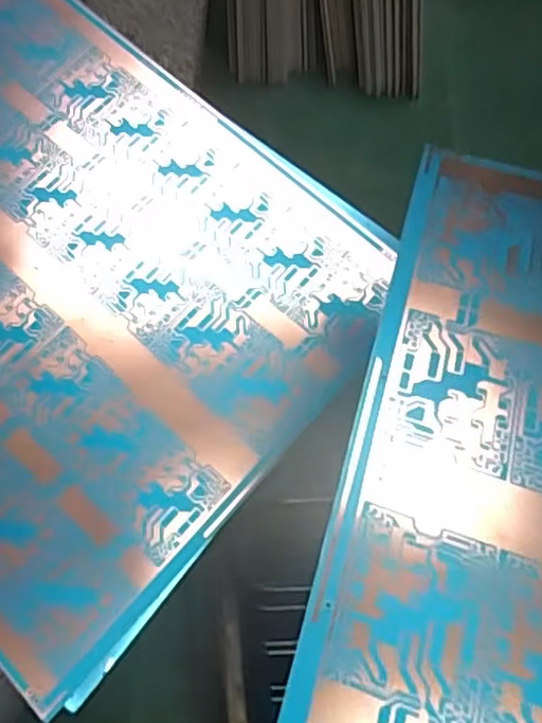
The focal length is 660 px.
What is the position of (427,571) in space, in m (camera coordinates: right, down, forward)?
(0.056, 0.079, 0.290)

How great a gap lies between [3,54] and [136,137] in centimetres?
13.4

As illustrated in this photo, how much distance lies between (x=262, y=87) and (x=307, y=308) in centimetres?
78.7

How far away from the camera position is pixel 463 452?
1.017 feet

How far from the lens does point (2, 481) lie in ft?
1.366

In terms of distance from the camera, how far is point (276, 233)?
486 mm

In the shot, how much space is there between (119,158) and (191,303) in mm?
133

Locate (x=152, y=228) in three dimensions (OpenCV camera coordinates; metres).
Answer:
(-0.090, -0.101, 0.476)

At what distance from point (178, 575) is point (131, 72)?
0.372 metres

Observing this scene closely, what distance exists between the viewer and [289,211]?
493mm

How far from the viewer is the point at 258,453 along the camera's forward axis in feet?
1.480

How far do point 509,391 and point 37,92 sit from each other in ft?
1.292

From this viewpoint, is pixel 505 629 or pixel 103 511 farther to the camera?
pixel 103 511

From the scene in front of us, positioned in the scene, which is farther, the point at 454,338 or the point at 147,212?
the point at 147,212

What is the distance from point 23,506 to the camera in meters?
0.415

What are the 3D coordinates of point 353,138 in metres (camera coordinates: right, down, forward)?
(0.136, -0.405, 1.189)

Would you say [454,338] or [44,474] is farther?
[44,474]

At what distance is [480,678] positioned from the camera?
27.6cm

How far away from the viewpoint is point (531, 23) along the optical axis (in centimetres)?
114.5

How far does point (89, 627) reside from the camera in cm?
40.6

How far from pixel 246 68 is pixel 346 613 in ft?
3.325

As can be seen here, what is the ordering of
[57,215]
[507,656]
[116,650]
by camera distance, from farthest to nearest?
[57,215] → [116,650] → [507,656]

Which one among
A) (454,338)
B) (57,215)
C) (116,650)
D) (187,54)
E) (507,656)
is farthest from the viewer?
(187,54)
